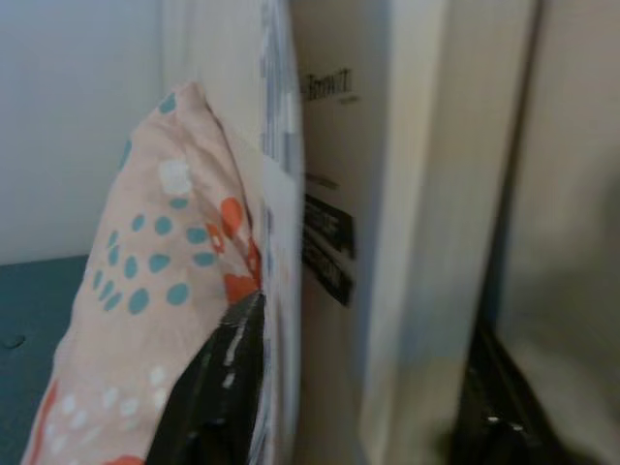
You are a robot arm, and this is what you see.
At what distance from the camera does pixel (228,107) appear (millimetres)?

302 mm

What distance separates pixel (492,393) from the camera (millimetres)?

72 mm

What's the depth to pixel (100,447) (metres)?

0.161 m

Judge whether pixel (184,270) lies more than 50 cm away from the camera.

no

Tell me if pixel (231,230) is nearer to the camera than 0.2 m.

no

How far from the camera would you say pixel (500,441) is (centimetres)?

7.0 cm

